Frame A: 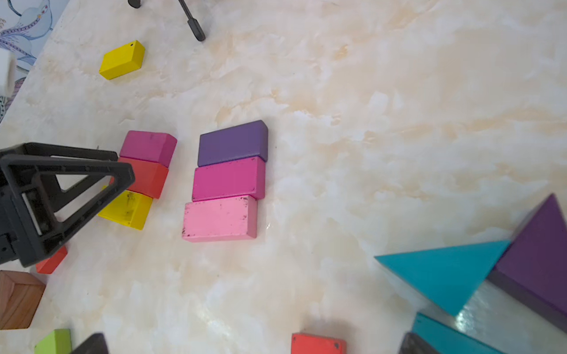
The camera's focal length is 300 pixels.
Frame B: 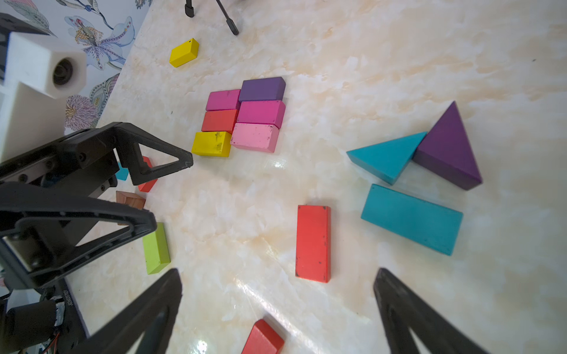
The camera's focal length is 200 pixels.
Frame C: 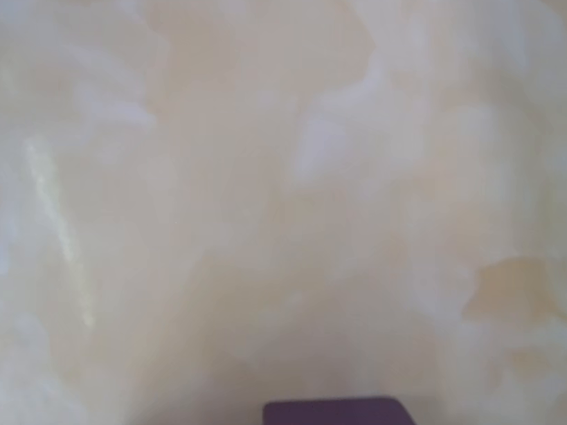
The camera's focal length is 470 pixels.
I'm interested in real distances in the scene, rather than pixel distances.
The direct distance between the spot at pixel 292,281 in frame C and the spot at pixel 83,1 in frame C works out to seven centimetres.
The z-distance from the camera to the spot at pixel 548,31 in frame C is ten centimetres.
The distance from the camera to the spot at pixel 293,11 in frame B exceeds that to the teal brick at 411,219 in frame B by thirteen centimetres.
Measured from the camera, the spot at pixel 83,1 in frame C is nine centimetres away.
